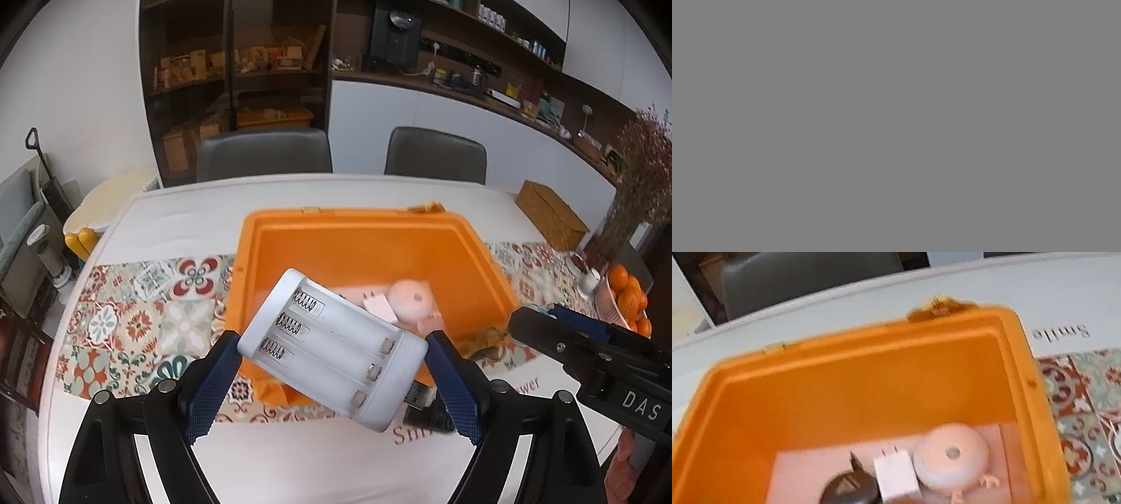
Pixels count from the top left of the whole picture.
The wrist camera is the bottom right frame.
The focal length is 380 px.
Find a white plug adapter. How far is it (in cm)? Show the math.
Location: (896, 480)
Endpoints: (877, 481), (914, 470)
Span in the image = sqrt((914 - 877)**2 + (481 - 470)**2) = 39 px
Real span ~ 3.6 cm
Distance from the camera = focal length * real span / span in the image = 380 * 3.6 / 39 = 35.1 cm
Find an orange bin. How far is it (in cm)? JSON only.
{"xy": [1034, 404], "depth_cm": 21.5}
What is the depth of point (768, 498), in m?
0.406
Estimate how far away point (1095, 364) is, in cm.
39.9
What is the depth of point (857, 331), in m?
0.321
